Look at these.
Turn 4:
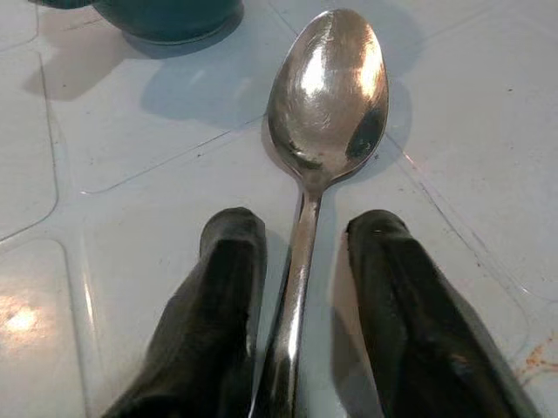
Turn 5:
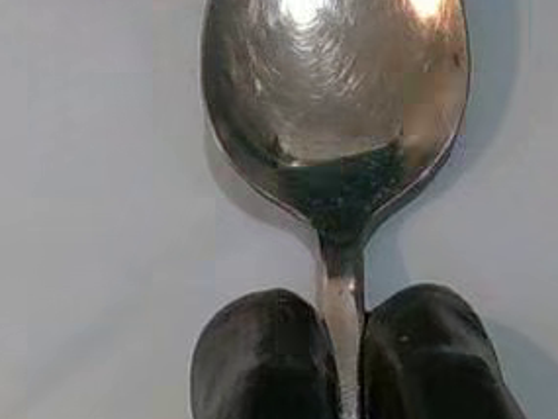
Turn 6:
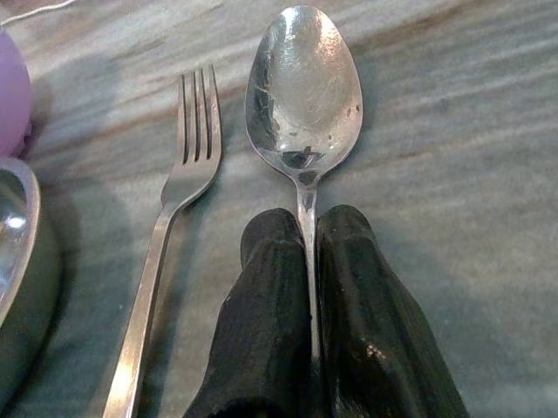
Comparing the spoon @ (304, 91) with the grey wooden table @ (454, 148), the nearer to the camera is the grey wooden table.
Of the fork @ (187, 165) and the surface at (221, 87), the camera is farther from the surface at (221, 87).
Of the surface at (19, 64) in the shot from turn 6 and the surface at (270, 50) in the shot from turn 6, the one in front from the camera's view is the surface at (270, 50) in the shot from turn 6.
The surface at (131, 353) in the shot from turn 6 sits 4 inches from the camera.
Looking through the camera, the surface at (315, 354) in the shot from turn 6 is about 3 inches away.
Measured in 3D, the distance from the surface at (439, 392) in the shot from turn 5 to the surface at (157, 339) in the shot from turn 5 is 2 inches.
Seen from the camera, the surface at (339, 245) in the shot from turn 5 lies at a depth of 4 inches.
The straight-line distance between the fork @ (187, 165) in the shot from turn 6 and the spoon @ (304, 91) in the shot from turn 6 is 2 inches.
